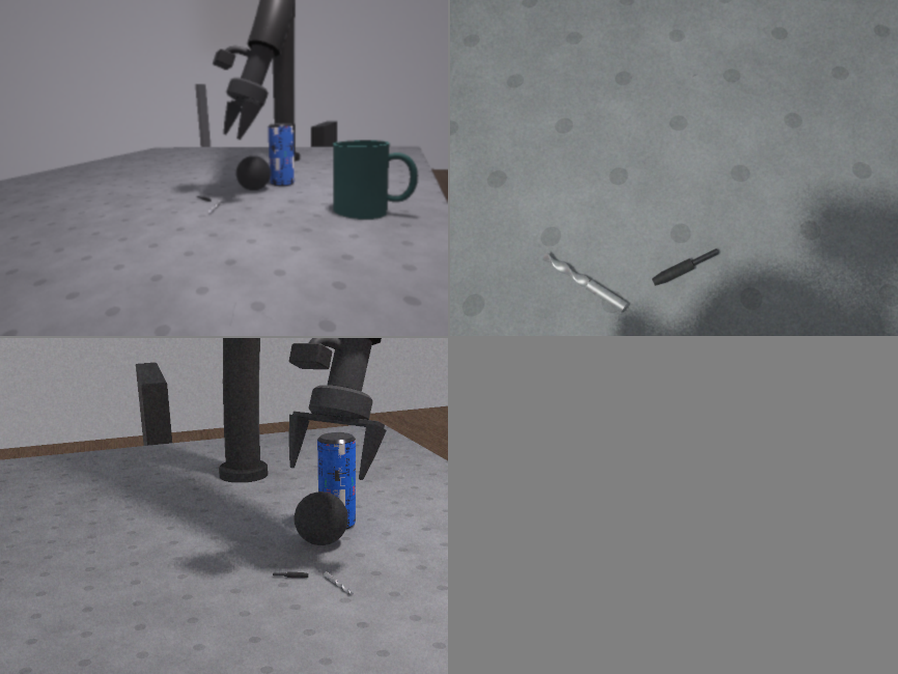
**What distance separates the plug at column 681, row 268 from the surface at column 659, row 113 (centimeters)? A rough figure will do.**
Estimated: 12 cm.

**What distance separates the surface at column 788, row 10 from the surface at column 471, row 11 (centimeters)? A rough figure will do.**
Estimated: 27 cm.

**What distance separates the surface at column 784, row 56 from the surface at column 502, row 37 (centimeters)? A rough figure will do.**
Estimated: 23 cm.

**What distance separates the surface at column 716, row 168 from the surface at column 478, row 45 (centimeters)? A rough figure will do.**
Estimated: 22 cm.

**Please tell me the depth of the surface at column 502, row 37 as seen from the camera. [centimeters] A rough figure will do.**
Maybe 34 cm.

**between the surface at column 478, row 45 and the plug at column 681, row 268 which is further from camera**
It would be the surface at column 478, row 45.

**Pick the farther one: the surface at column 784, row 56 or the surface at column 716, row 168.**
The surface at column 784, row 56 lies farther out.

